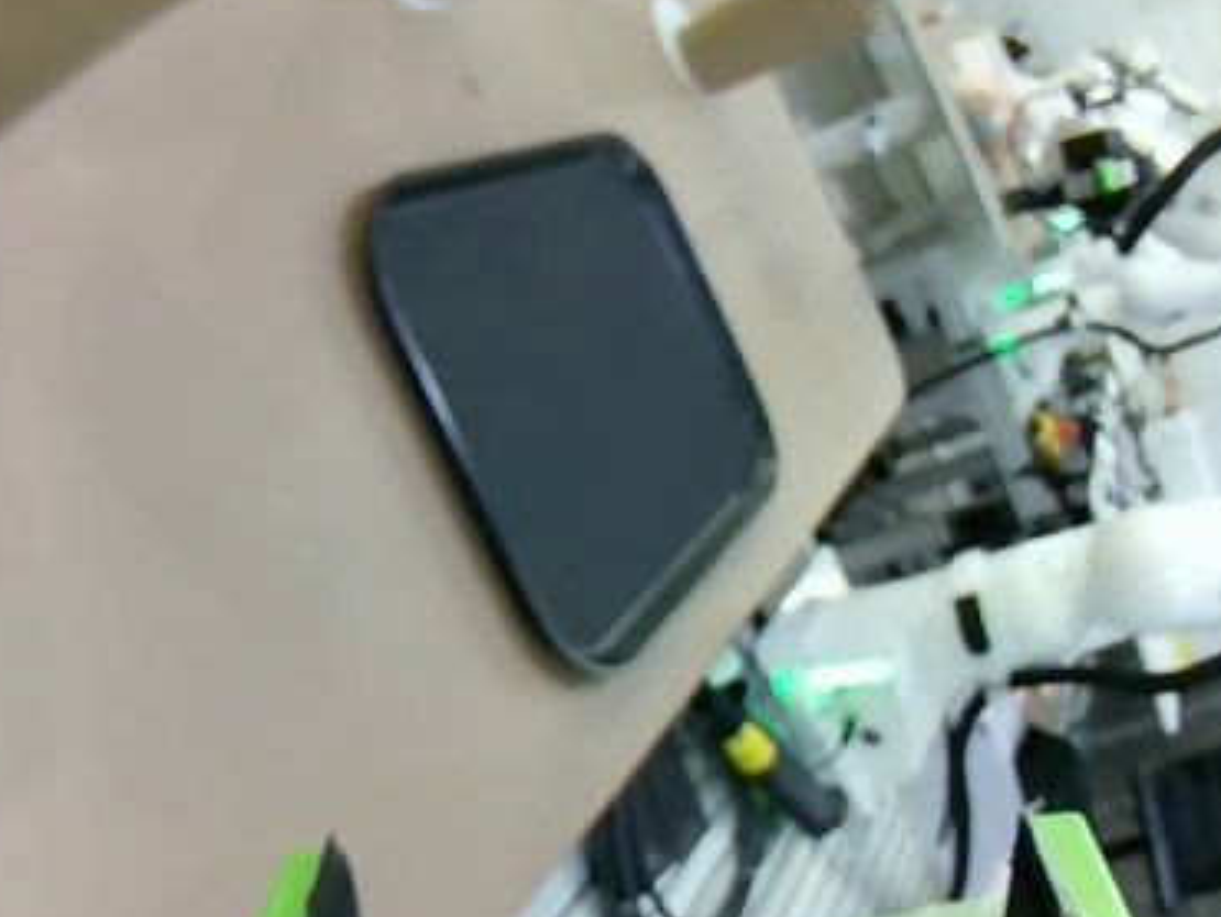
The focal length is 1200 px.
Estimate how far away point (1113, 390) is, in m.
2.805
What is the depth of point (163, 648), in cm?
38.2
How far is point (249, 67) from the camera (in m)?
0.507
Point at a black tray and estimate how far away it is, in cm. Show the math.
Position in the image: (552, 315)
Edges: (479, 164), (682, 593)
Span in the image = √((682 - 479)² + (593 - 164)²) = 475 px
Real span ≈ 26.2 cm
Depth = focal length · real span / span in the image = 1200 · 26.2 / 475 = 66.2 cm
